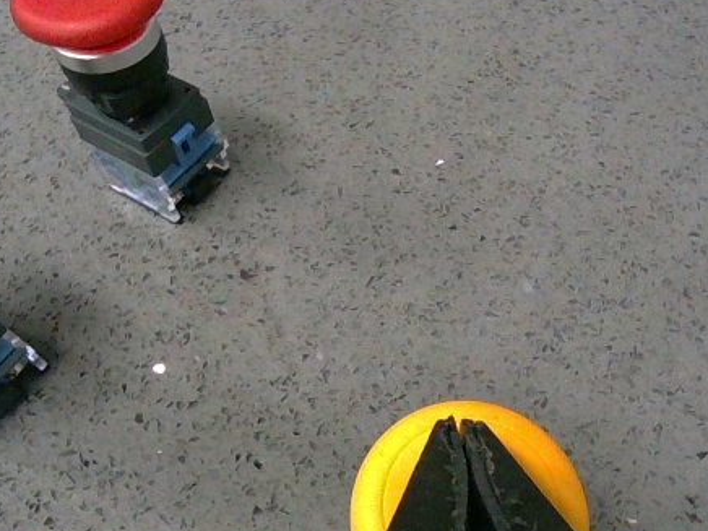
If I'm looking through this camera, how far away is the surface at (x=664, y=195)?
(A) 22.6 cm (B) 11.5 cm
A
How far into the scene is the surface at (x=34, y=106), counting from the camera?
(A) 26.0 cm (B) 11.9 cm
A
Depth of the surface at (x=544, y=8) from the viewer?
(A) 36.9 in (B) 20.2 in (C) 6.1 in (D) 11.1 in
D
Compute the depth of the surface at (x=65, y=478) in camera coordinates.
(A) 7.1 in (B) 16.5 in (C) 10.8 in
A
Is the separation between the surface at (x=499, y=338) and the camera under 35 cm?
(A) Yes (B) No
A
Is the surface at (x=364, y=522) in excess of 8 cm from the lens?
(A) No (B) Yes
B
